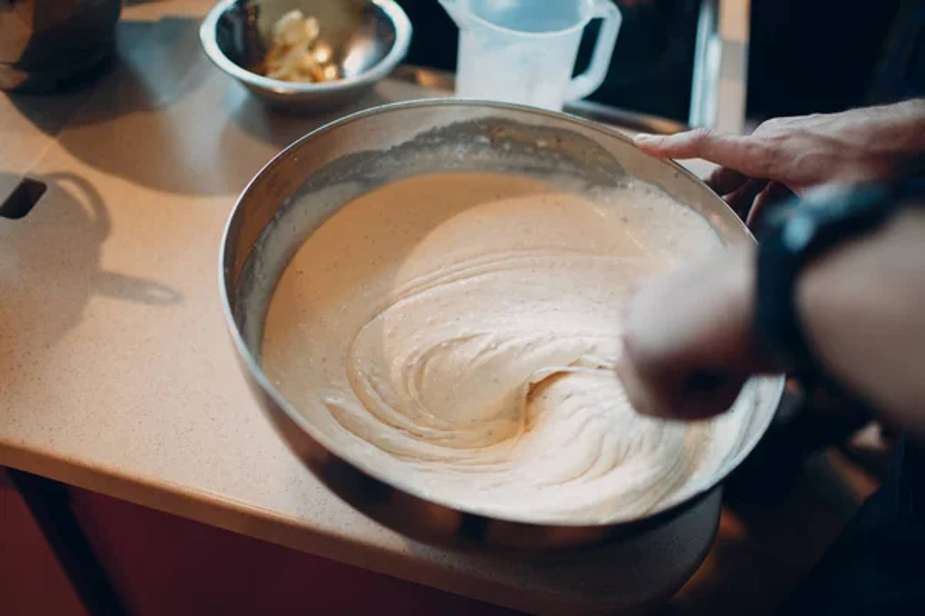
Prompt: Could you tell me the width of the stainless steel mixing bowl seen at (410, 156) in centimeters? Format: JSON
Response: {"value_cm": 35.3}

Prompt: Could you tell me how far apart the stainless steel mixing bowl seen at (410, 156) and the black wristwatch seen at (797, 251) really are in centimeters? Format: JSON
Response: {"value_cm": 37.3}

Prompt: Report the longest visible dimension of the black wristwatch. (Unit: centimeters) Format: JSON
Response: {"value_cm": 7.0}

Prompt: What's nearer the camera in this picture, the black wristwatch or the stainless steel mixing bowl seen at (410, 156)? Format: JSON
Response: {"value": "black wristwatch"}

